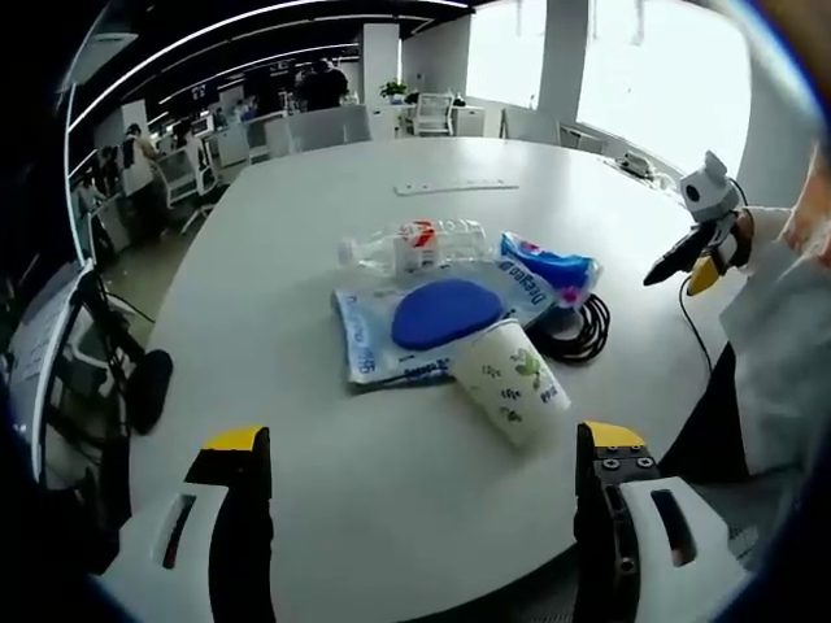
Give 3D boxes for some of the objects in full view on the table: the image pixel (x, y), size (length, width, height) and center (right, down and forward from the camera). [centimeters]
- white paper cup: [503, 373], [8.0, 5.3, 6.3], [6.6, 6.1, 19.0] cm

